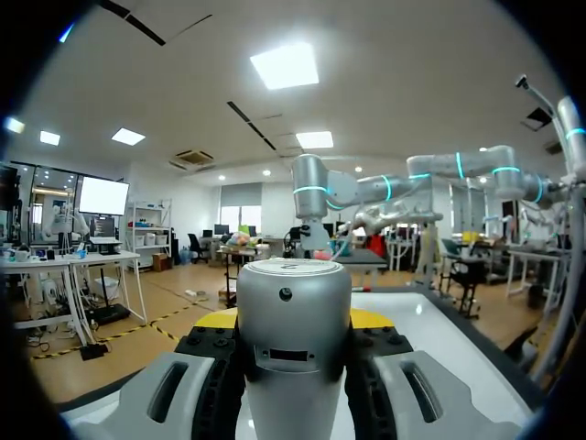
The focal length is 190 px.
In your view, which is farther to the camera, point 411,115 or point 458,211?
point 458,211

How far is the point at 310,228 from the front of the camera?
20.92 inches

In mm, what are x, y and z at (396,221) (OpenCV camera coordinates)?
(862, -46, 1530)

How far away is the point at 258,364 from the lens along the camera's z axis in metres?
0.067

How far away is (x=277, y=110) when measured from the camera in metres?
2.330

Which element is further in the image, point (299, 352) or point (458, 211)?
point (458, 211)

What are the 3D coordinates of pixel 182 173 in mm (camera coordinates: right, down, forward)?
(-3143, -1449, 4503)

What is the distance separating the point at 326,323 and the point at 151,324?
2220 mm

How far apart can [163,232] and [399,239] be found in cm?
582.0

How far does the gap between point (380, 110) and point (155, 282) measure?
14.801 ft

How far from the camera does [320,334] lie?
0.225 ft

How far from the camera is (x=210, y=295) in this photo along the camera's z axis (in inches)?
101.00

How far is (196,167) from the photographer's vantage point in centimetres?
430.8

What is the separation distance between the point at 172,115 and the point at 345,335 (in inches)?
123.98

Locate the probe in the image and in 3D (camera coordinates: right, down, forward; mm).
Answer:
[294,338], at (-1, 44, 67)

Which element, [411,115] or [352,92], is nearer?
[352,92]

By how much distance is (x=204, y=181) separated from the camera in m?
5.051

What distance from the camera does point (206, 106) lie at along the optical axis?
202.2cm
